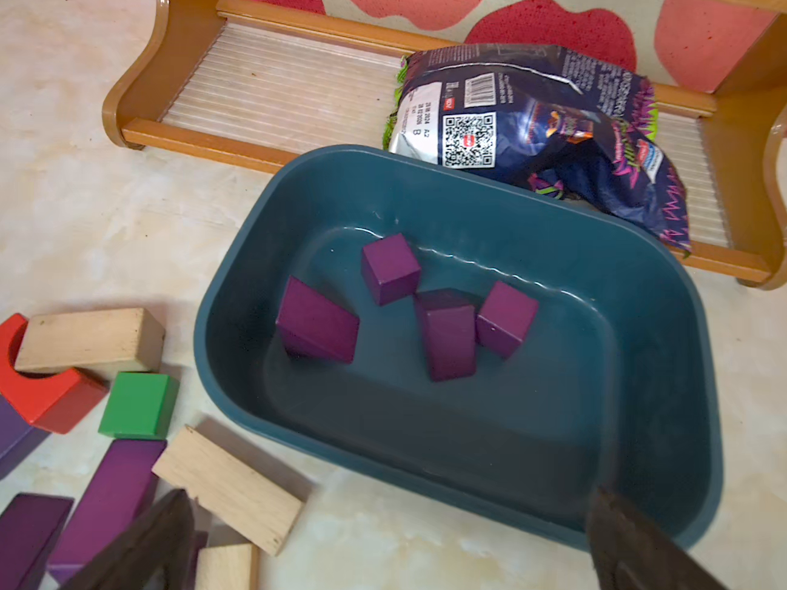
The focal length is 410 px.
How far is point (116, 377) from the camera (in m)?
0.231
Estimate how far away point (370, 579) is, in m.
0.202
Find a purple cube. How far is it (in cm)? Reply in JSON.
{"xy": [316, 325], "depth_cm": 23.8}
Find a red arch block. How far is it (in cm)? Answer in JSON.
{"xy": [53, 401], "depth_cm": 20.5}
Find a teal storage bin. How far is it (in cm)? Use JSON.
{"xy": [595, 410], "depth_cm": 24.8}
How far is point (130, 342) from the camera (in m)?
0.220
